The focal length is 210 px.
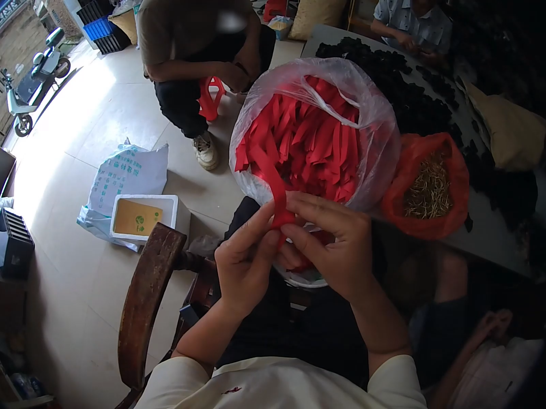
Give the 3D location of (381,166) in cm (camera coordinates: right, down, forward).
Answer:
(18.8, -6.5, 32.4)

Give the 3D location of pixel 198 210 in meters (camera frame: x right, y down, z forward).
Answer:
(-0.360, 0.030, 0.980)

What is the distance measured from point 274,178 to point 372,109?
0.180m

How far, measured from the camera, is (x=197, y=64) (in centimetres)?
53.8

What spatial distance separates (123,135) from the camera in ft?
3.645

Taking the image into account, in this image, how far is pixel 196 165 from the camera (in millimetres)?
1004

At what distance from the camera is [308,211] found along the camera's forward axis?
0.190m

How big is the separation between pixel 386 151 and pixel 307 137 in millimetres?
144

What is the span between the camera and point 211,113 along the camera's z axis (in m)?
1.052

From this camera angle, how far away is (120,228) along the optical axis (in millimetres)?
682

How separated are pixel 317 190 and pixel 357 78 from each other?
21.0 cm

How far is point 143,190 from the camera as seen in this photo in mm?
926

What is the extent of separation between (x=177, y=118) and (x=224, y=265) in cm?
72.1

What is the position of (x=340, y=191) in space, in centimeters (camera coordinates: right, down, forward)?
(11.0, -2.0, 32.8)

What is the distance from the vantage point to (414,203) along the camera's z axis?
1.158 ft

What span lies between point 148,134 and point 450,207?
4.799 feet

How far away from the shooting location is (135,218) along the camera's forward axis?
74.5cm

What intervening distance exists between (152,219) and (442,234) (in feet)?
3.286
